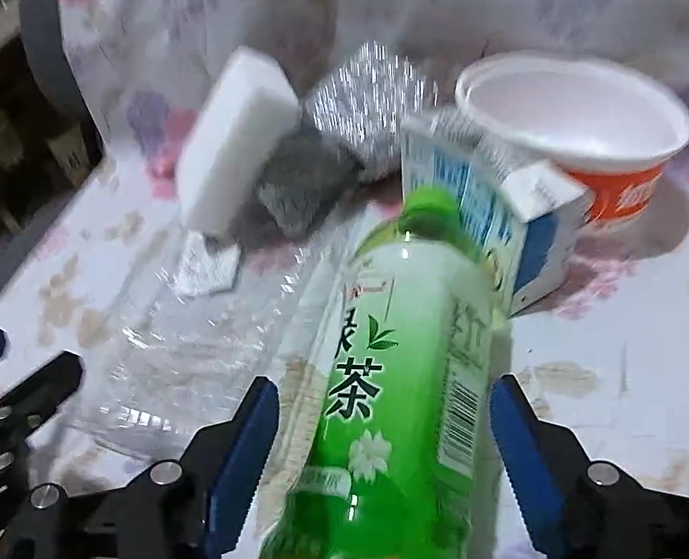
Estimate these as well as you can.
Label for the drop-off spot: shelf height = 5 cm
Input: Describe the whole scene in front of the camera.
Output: A green bottle with Chinese lettering lies between two dark gripper fingers on a pale, flower-patterned cloth. Behind it are a blue and white carton, a white tub with an orange band, a white block, a dark grey lump and a shiny silvery scourer. Clear crinkled plastic is spread out to the left of the bottle.
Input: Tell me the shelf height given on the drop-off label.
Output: The shelf height given is 5 cm.
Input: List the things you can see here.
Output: A green bottle, a blue and white carton, a white and orange tub, a white block, a silvery scourer, a dark grey lump, clear plastic, a floral cloth and gripper fingers.
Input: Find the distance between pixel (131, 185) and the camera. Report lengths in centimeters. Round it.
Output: Approximately 43 centimeters.
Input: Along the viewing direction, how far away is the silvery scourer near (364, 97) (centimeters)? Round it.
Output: Approximately 28 centimeters.
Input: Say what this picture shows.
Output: A gripper is positioned around a green tea bottle on a floral cloth, with packaging and cleaning items scattered behind it.
